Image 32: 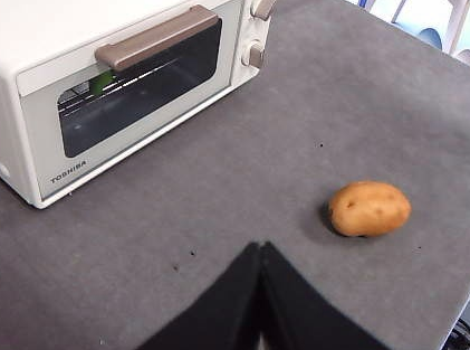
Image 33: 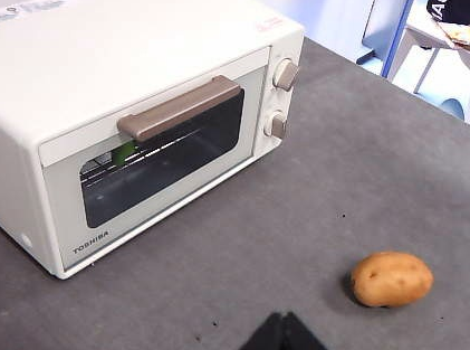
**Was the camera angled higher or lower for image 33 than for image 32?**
higher

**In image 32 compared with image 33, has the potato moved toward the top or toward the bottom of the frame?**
toward the top

